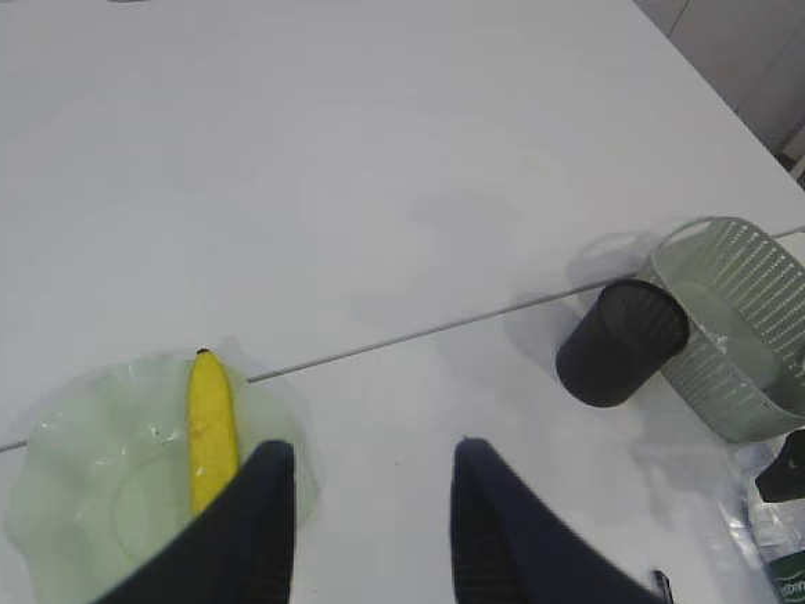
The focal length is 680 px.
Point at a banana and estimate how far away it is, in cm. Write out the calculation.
Location: (209, 428)
Edge pixels: (189, 432), (236, 430)
Size in the image = √((236 − 189)² + (432 − 430)²) = 47 px
True size ≈ 3.7 cm
Depth = focal length × true size ÷ size in the image = 680 × 3.7 ÷ 47 = 53.5 cm
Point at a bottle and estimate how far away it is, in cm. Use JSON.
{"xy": [783, 554], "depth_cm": 60.5}
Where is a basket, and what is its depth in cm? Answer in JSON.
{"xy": [736, 334], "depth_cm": 73.6}
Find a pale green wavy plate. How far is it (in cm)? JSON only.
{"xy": [71, 513], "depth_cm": 52.3}
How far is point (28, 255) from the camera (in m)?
0.669
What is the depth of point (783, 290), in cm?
70.1
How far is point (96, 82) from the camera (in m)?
0.816
